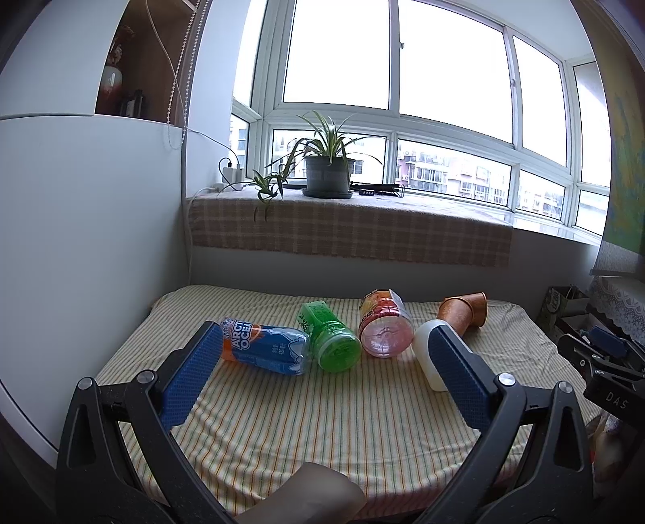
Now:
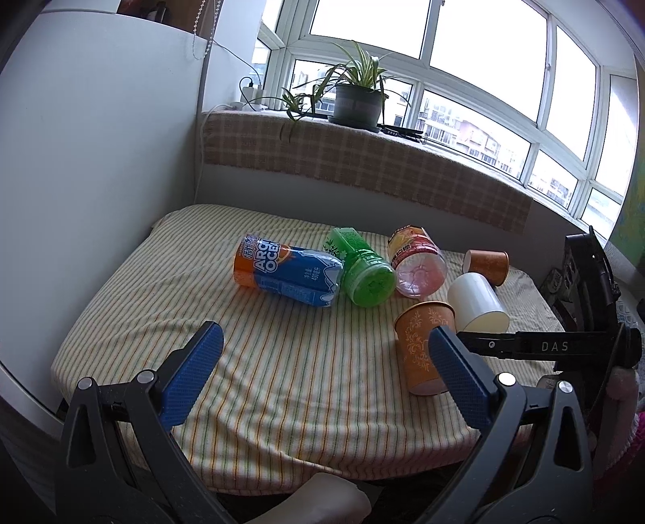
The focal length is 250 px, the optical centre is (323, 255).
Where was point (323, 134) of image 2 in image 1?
[295, 210]
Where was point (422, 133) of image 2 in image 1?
[400, 185]
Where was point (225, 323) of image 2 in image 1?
[211, 391]
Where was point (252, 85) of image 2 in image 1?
[231, 165]
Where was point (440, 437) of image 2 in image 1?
[405, 483]
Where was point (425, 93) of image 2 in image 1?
[400, 142]
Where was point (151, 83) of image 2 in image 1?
[135, 177]
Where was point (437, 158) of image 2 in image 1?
[406, 214]
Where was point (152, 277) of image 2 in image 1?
[152, 353]
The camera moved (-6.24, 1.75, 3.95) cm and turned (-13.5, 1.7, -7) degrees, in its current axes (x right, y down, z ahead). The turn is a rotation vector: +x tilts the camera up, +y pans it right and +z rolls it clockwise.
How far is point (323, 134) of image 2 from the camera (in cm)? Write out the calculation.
In image 1: (295, 210)
Lens distortion: too large to triangulate
Depth ≈ 50.3 cm
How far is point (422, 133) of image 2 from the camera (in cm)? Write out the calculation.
In image 1: (400, 185)
Lens distortion: too large to triangulate
Depth ≈ 81.0 cm
